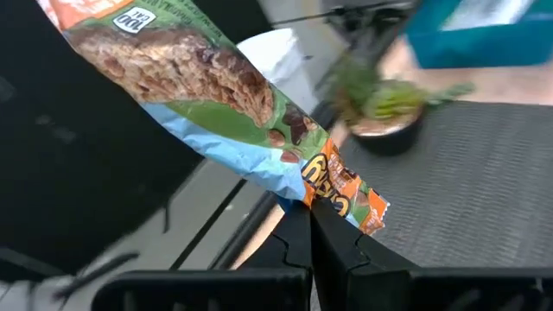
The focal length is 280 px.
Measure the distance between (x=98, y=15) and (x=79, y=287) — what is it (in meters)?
2.526

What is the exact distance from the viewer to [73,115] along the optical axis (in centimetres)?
159.1

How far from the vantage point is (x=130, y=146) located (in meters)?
1.832

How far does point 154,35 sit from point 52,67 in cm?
185.7

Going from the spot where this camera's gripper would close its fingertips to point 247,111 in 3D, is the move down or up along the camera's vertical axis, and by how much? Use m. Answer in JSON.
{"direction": "up", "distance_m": 0.035}

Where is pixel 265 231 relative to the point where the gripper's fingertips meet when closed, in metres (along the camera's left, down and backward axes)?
(0.028, 0.083, -0.282)

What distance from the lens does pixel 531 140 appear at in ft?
0.971

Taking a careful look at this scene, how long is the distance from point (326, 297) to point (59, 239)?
230.3 cm

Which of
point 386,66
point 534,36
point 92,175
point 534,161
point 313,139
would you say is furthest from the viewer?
point 92,175

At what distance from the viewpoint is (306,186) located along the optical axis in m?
0.104

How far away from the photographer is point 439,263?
0.263m

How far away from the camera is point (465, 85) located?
384 millimetres

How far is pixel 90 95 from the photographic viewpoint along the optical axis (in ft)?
5.267

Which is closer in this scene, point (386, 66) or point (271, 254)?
point (271, 254)

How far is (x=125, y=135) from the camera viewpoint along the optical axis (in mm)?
1789

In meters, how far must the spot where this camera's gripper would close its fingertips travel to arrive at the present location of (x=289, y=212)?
0.020

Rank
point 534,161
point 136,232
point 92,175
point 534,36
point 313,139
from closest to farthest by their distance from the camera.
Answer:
point 313,139, point 534,161, point 534,36, point 92,175, point 136,232

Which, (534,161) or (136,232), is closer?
(534,161)

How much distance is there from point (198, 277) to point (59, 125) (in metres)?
1.985

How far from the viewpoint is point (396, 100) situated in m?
0.319

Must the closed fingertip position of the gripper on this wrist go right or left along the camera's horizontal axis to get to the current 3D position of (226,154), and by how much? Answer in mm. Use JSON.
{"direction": "left", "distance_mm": 28}

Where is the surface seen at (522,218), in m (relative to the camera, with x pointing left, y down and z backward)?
(-0.224, 0.055, -0.255)

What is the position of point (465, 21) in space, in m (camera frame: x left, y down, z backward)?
(-0.268, -0.197, -0.397)

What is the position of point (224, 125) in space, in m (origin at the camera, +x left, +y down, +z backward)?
(0.018, -0.011, -0.095)

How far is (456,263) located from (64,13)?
0.320 metres

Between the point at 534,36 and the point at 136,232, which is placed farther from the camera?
the point at 136,232

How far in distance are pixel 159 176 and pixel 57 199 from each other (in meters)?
0.603
